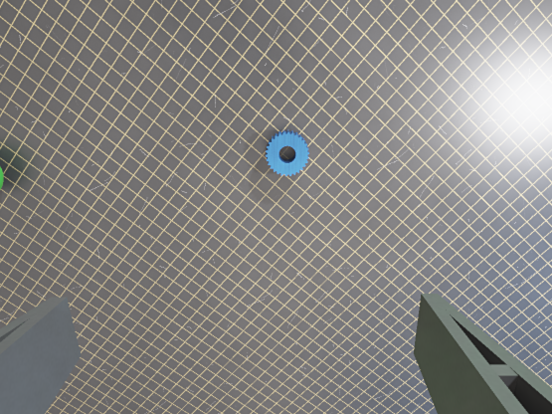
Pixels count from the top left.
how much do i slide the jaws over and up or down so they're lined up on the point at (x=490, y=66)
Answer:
17.5 cm to the right, 5.7 cm up.
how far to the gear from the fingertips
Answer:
Approximately 26.3 cm.
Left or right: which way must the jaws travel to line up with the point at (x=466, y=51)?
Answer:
Right.
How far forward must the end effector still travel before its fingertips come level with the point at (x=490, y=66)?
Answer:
Approximately 28.3 cm.
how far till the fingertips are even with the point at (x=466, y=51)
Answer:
Approximately 28.3 cm.
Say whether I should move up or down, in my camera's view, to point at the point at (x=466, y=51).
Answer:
Up.
